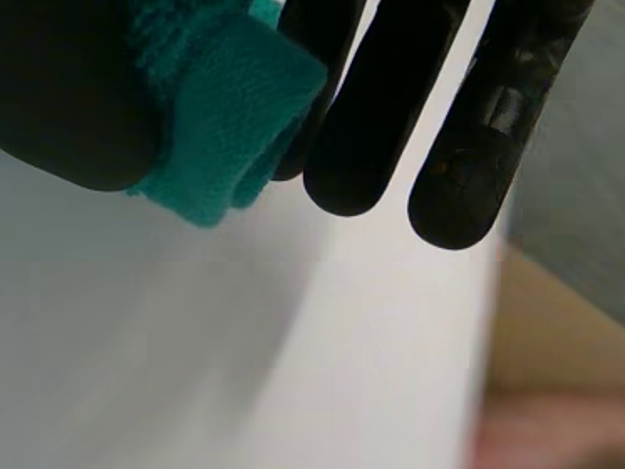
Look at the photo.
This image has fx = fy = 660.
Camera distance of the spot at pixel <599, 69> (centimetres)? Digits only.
70.2
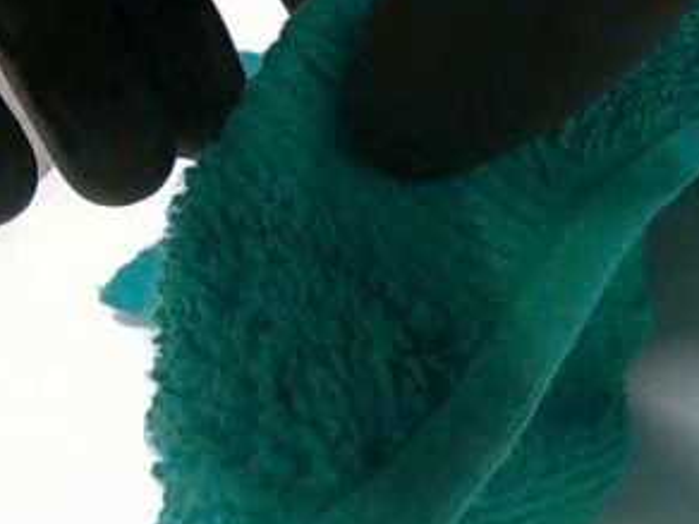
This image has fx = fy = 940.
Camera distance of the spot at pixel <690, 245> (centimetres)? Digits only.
21.8
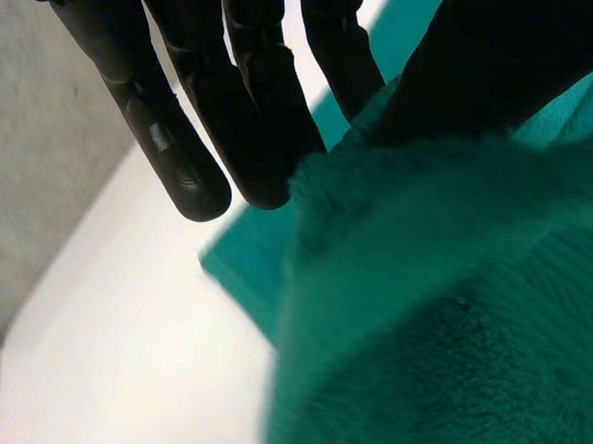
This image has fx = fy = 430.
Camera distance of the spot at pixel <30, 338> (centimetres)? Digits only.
52.9
